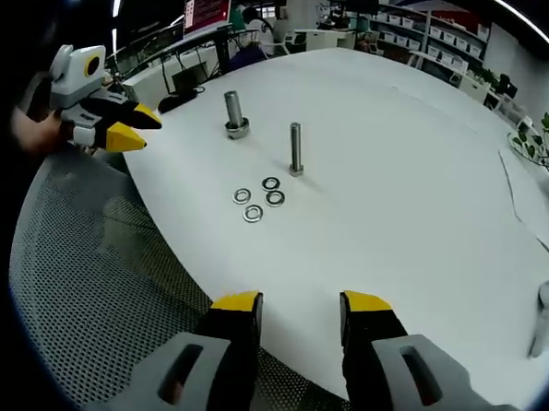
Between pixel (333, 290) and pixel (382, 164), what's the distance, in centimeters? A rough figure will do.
16 centimeters
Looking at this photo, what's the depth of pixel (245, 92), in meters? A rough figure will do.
0.39 meters
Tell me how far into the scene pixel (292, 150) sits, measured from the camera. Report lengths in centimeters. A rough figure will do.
19 centimeters
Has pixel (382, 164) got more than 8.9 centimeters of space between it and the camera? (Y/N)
Y
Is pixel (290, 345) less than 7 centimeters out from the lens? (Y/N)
N
